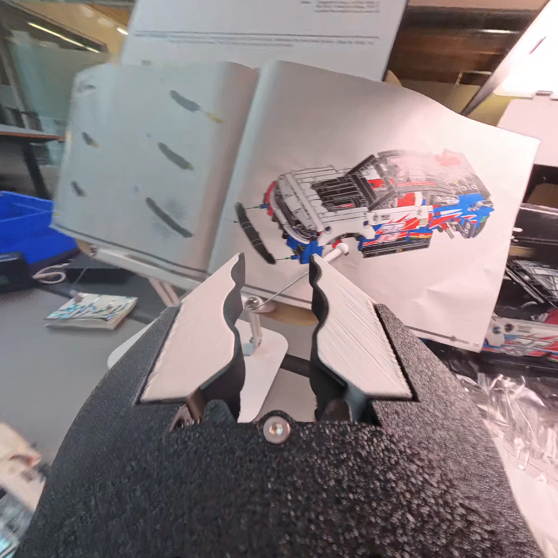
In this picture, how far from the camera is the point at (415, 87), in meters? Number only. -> 3.203
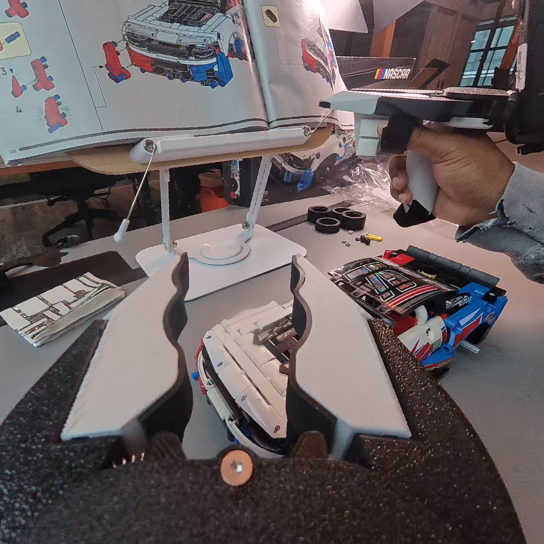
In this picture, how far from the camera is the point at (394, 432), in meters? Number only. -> 0.063
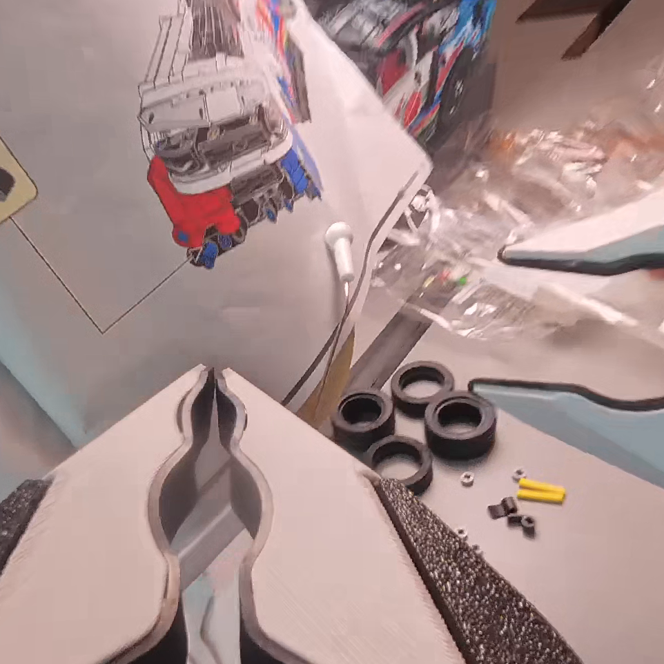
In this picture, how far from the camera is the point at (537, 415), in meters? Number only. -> 0.167
